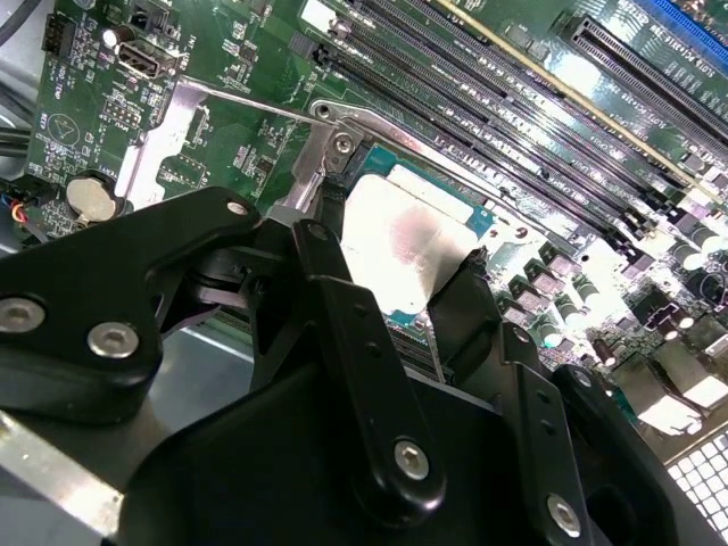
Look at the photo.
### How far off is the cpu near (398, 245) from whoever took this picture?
5.7 in.

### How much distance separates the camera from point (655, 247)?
6.7 in.

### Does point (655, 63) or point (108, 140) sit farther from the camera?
Point (108, 140).

